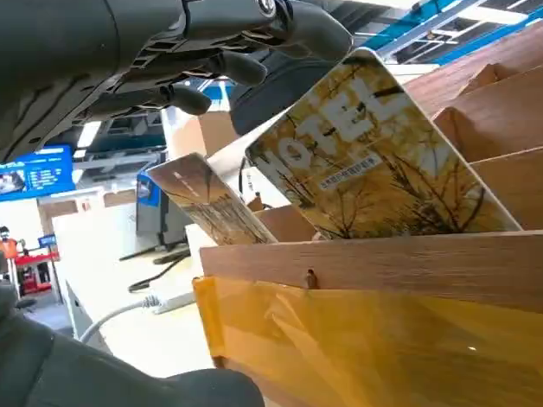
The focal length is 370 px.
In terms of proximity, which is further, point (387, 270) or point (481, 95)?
point (481, 95)

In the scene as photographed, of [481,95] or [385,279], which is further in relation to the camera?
[481,95]

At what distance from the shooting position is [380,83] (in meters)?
0.074

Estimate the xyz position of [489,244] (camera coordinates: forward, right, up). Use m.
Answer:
(0.075, 0.043, -0.008)

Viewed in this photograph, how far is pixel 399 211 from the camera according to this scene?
0.093m

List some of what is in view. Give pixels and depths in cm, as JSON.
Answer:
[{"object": "yellow card", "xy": [369, 160], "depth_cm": 8.8}]

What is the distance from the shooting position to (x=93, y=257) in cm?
145.3

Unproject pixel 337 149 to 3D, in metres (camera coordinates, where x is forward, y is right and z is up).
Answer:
(0.091, 0.016, 0.013)

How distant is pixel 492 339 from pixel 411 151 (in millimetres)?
42

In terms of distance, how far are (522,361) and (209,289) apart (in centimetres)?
14.9

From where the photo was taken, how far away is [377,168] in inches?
3.46

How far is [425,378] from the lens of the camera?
92 millimetres

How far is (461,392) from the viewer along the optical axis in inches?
3.32

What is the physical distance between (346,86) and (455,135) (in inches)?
4.63

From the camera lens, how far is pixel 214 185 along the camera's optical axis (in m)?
0.139

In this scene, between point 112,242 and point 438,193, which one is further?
point 112,242

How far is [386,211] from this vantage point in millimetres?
96
